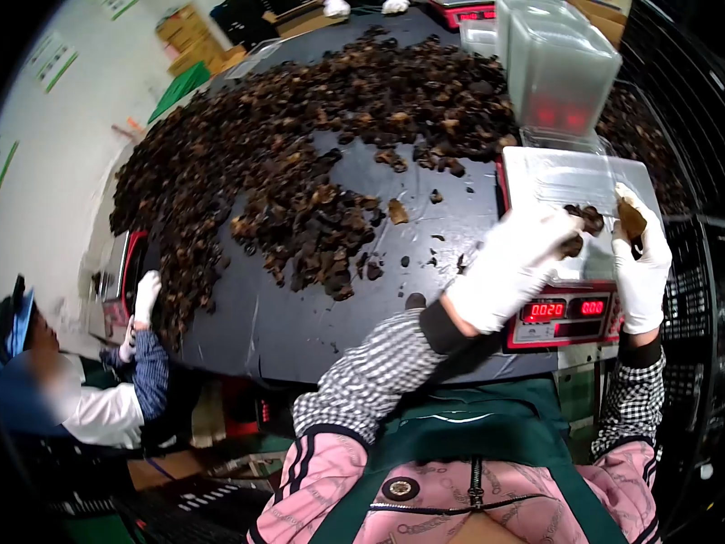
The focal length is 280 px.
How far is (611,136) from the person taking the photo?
44.6 centimetres

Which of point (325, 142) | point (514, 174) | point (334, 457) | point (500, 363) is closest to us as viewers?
point (334, 457)

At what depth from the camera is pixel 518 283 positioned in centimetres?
21.9

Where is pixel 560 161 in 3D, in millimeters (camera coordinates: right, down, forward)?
(306, -176, 329)

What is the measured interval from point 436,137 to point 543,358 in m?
0.454

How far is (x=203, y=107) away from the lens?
2.449ft

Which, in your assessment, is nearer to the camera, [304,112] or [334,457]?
[334,457]

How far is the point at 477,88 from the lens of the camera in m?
0.428

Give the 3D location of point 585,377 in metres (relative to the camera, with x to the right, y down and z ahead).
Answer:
(0.884, 0.441, 0.796)

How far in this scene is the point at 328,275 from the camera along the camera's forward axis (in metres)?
0.488

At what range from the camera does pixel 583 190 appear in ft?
1.004

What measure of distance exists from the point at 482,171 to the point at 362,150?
256 mm

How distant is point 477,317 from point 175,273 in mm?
677

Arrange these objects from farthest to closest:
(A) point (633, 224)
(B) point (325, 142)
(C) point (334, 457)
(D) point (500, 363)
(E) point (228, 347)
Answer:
(B) point (325, 142)
(E) point (228, 347)
(D) point (500, 363)
(C) point (334, 457)
(A) point (633, 224)

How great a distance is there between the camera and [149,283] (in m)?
0.609

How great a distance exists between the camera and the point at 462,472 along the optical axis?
193 mm

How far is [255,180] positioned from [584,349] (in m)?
0.743

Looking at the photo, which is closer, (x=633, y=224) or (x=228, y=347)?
(x=633, y=224)

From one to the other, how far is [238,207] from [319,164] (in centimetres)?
23.2

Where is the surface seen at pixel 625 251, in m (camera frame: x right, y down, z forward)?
(0.257, -0.019, 0.180)

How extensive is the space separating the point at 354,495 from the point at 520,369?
1.072 feet

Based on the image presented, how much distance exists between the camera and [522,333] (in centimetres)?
34.7
